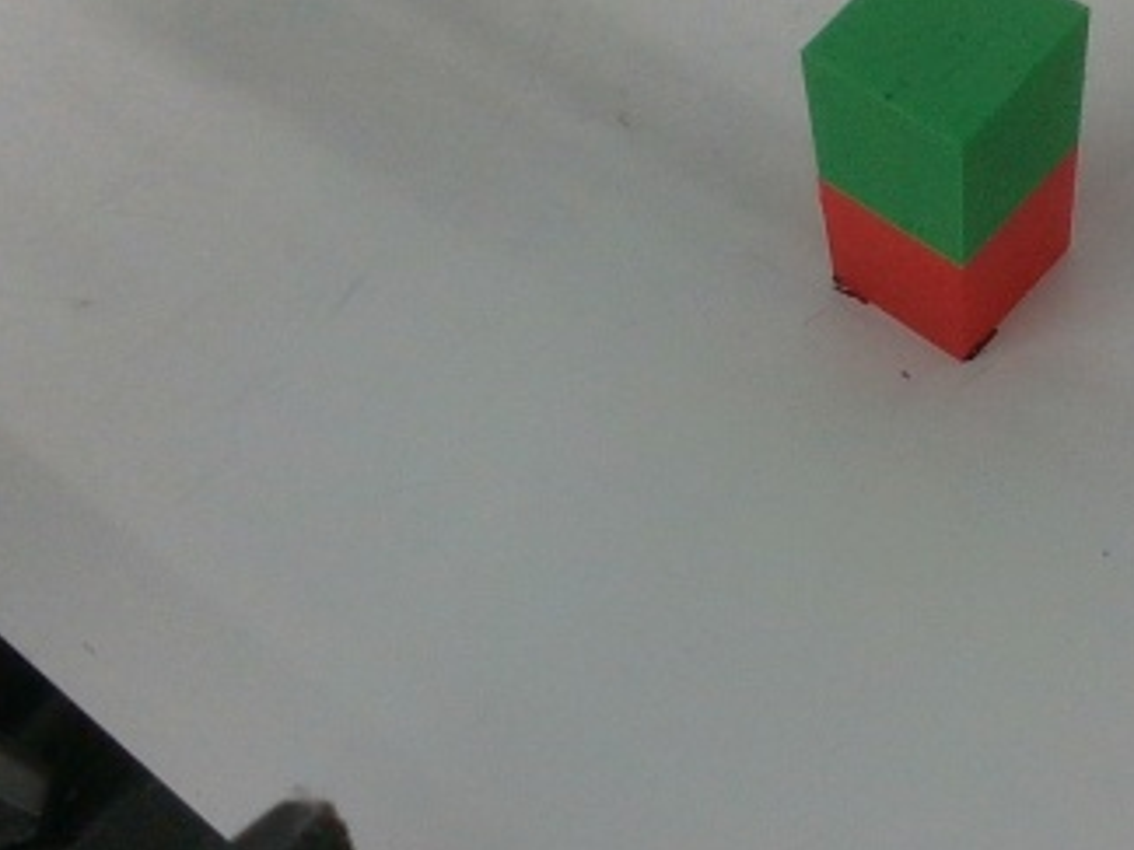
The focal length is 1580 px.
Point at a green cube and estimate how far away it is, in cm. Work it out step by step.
Pixel: (943, 64)
Edges: (854, 0), (1044, 176)
Size in the image = sqrt((1044 - 854)^2 + (176 - 0)^2) = 259 px
Physical size ≈ 6.7 cm
Depth = focal length * physical size / size in the image = 1580 * 6.7 / 259 = 40.9 cm
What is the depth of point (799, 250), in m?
0.482
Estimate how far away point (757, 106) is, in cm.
50.7
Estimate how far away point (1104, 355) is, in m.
0.453
